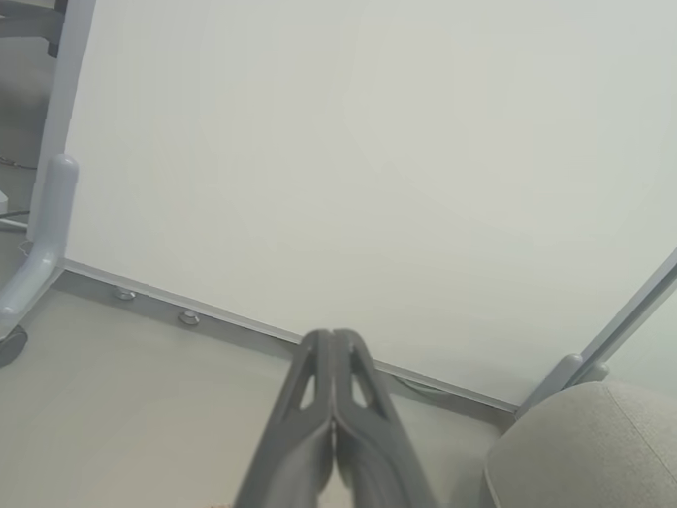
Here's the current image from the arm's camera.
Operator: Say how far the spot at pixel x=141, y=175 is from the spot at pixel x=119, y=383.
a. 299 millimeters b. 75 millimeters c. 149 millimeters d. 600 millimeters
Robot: a. 299 millimeters
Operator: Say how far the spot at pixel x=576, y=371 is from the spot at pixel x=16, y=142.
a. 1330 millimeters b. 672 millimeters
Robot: a. 1330 millimeters
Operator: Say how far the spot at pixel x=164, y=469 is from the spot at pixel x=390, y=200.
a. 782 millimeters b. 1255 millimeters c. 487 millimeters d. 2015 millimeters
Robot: c. 487 millimeters
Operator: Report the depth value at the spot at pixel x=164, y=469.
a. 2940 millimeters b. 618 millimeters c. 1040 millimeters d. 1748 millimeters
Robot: b. 618 millimeters
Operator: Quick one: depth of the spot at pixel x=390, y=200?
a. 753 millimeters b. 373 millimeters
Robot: a. 753 millimeters
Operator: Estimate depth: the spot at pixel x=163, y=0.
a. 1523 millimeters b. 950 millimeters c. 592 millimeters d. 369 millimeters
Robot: c. 592 millimeters
